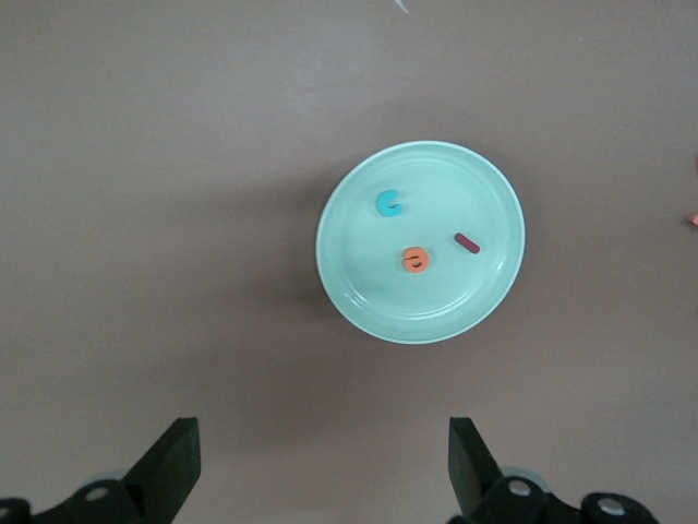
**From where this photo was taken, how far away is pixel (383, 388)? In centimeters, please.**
I'd say 46.6 cm.

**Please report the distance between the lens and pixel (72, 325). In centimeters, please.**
Its depth is about 41.5 cm.

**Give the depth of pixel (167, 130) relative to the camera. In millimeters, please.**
Approximately 369 mm.

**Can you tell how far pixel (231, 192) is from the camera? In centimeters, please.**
About 39.0 cm from the camera.

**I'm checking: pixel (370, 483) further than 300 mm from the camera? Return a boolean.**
True

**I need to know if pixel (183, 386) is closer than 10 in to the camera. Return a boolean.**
False

